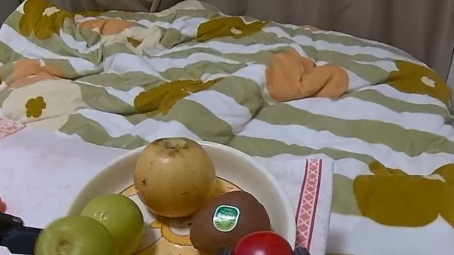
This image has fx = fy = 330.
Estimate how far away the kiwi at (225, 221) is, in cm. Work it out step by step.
Real size ≈ 6.2 cm
Edges: (190, 240), (261, 204)
Apparent size = √((261 − 190)² + (240 − 204)²) = 80 px
Depth = focal length × real size / apparent size = 330 × 6.2 / 80 = 25.6 cm
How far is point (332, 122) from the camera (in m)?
0.72
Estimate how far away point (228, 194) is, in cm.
26.1
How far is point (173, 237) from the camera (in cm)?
27.7
